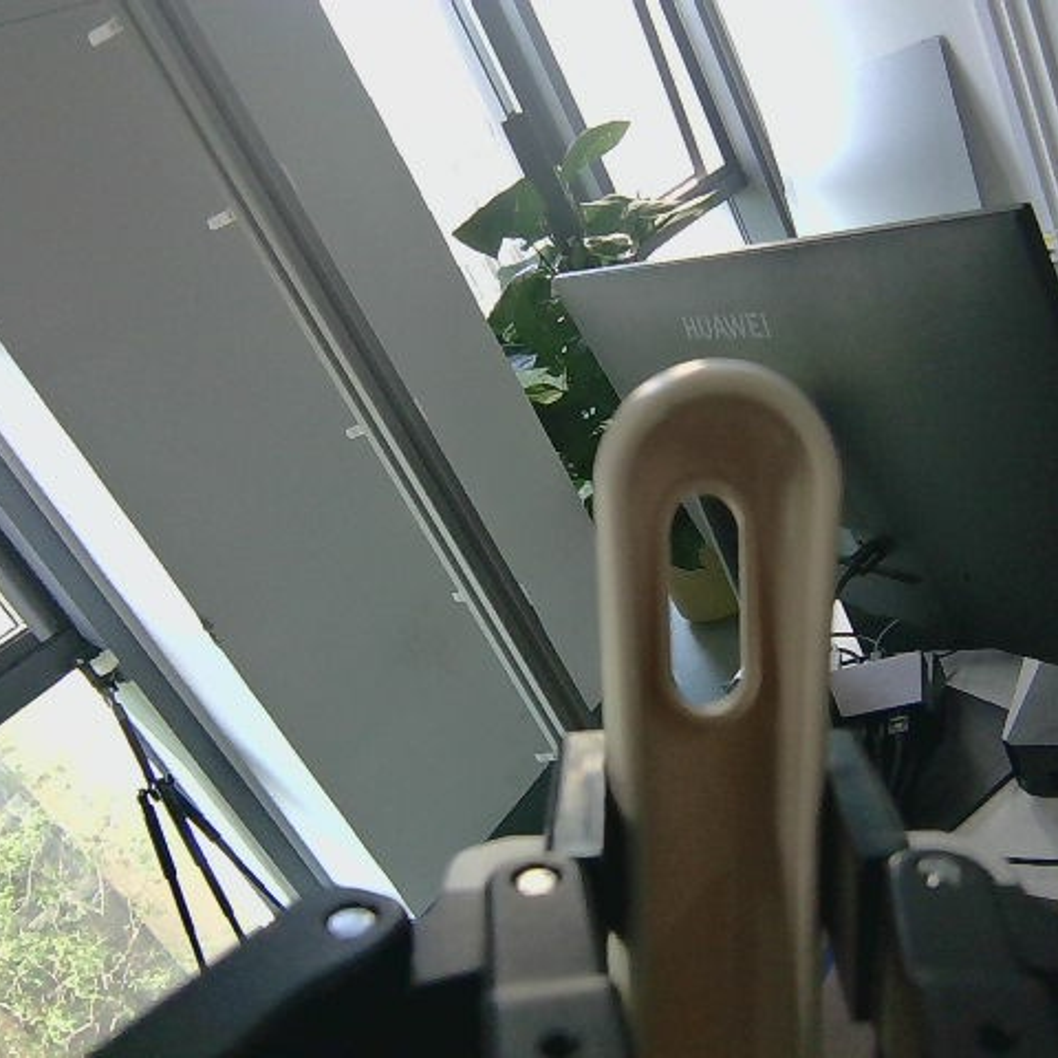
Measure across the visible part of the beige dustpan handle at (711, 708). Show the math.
True size ≈ 2.9 cm
Endpoints: (605, 708), (825, 708)
Size in pixels = 825 - 605 = 220 px
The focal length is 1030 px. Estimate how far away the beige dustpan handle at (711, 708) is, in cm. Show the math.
Depth = focal length * true size / size in pixels = 1030 * 2.9 / 220 = 13.6 cm
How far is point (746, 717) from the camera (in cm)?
13.8
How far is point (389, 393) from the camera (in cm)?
67.4
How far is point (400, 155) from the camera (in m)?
1.943
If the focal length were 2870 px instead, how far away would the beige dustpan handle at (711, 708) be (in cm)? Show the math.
Depth = focal length * true size / size in pixels = 2870 * 2.9 / 220 = 37.8 cm
